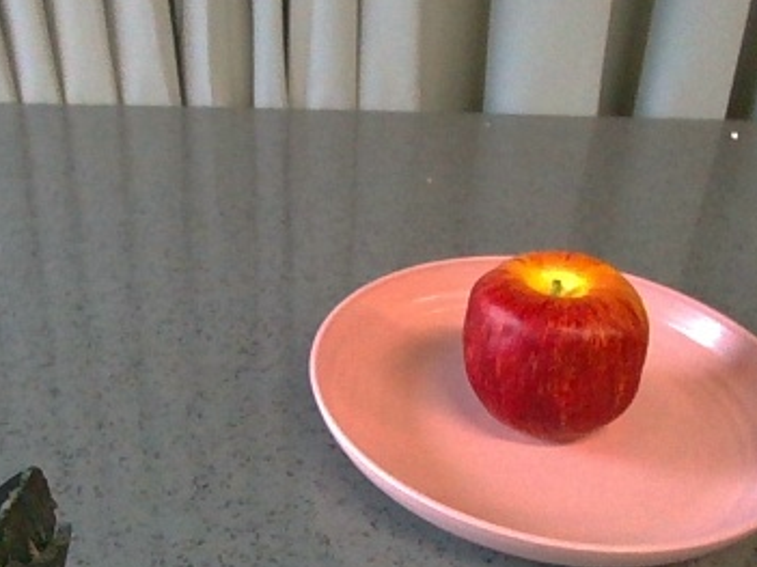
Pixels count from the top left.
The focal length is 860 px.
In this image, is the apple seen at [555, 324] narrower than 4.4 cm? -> no
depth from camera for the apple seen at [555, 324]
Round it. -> Maybe 31 cm.
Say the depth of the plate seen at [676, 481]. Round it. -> Around 33 cm.
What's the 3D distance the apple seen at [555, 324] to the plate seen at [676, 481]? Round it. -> About 8 cm, straight-line.
